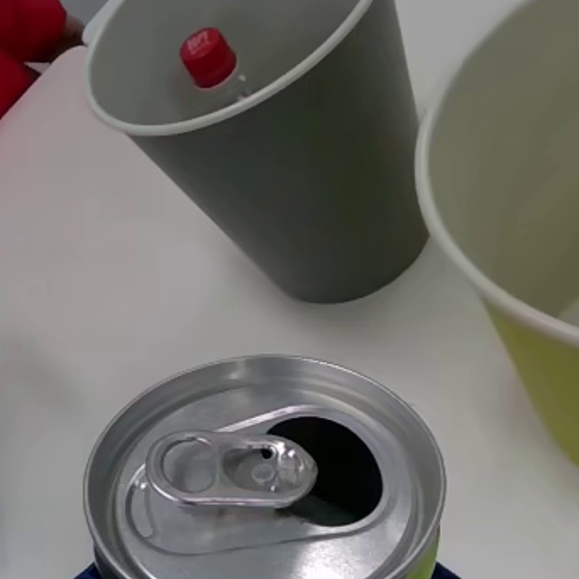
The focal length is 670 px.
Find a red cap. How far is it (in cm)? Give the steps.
Position in the image: (207, 56)
Edges: (193, 32), (222, 82)
Size in pixels = sqrt((222 - 193)**2 + (82 - 32)**2) = 58 px
Actual size ~ 3.6 cm
Distance = focal length * actual size / size in pixels = 670 * 3.6 / 58 = 41.6 cm
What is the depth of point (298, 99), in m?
0.352
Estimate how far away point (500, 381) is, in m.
0.452
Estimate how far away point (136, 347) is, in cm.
61.6
